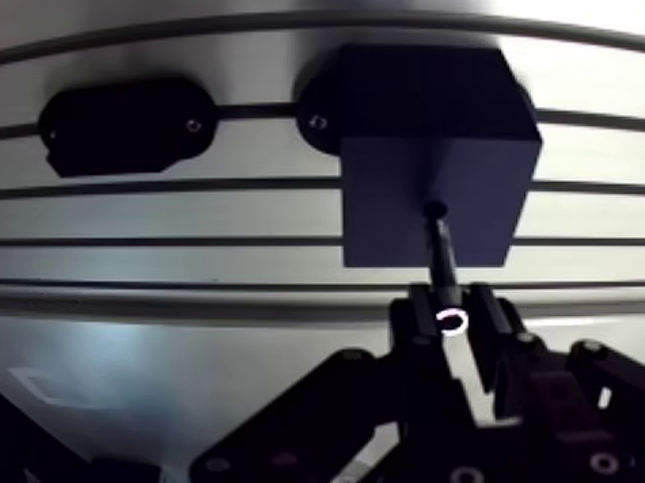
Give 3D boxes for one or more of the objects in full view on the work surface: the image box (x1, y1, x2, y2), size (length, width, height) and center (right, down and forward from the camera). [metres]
- black mounting plate: [38, 77, 219, 178], [0.101, 0.040, 0.029], [-0.104, -0.058, 0.248] m

